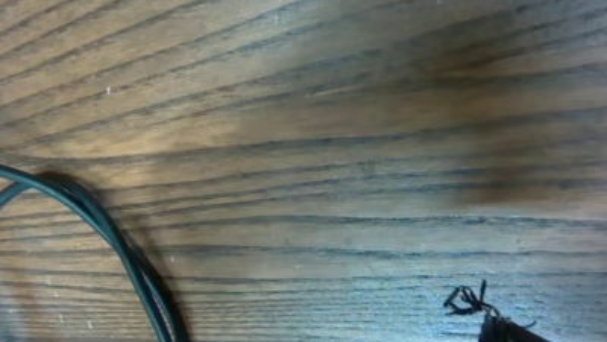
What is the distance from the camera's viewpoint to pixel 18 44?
14.3cm

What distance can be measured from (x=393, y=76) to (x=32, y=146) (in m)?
0.12

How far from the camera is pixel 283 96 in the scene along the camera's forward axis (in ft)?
0.42

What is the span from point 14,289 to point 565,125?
0.19 meters

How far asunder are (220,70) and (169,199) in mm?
44

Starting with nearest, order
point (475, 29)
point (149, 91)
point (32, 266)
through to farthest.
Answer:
point (475, 29), point (149, 91), point (32, 266)

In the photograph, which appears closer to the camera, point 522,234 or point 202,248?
point 522,234

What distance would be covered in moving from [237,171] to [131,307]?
0.07 metres

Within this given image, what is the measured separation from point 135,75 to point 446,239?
0.10 meters

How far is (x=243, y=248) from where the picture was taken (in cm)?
14.7

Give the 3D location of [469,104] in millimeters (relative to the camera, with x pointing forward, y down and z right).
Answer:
(120, -16, 38)

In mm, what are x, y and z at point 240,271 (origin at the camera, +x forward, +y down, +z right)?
(149, 30, -19)

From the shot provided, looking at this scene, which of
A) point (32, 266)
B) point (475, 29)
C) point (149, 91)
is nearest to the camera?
point (475, 29)

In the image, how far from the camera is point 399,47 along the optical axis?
120mm

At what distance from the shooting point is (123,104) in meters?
0.14

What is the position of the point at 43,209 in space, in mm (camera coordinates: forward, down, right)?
(161, 13, -90)

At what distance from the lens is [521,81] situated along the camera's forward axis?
0.382 feet

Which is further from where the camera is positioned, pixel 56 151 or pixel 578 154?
pixel 56 151

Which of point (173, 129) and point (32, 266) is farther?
point (32, 266)

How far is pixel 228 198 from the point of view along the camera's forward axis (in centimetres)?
14.2

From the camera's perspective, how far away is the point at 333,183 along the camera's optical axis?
134 millimetres

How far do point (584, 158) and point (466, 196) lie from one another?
0.085ft

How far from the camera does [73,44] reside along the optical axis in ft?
0.45
